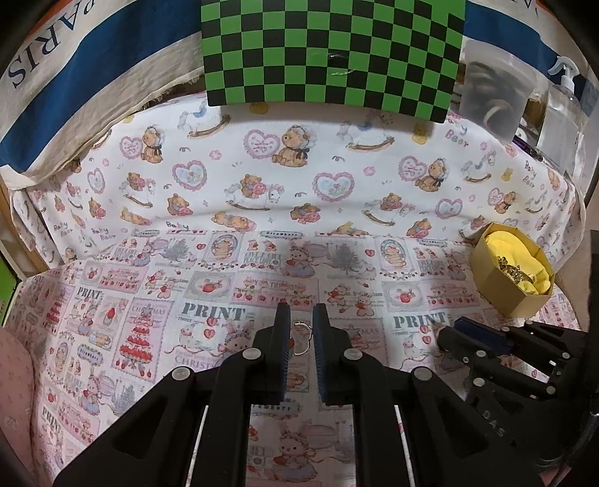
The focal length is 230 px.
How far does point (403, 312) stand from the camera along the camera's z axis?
0.593 feet

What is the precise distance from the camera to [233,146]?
0.560ft

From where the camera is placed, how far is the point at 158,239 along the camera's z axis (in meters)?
0.23

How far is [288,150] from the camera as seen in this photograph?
0.17m

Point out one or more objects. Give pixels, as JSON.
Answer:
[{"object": "clear plastic container", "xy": [490, 86]}, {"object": "box", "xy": [511, 268]}, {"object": "thin silver ring", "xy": [301, 339]}, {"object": "striped cloth bag", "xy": [75, 82]}, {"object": "spray bottle", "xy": [561, 112]}]

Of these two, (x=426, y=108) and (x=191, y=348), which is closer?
(x=426, y=108)

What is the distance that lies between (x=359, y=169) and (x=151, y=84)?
0.701 ft

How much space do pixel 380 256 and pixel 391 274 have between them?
0.02 m

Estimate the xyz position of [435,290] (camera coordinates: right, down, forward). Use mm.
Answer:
(136, 40, 194)

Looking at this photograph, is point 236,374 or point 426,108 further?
point 426,108

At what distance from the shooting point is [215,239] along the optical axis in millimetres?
236

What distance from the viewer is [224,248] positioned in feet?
0.74

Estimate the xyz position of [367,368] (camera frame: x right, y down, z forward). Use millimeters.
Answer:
(24, 42, 70)

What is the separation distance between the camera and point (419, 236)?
24.4 cm

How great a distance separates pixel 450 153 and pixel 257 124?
0.568ft

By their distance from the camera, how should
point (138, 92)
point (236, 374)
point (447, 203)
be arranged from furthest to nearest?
point (447, 203)
point (138, 92)
point (236, 374)

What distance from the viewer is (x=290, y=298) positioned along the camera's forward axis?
0.19 m

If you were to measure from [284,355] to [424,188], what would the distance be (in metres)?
0.20
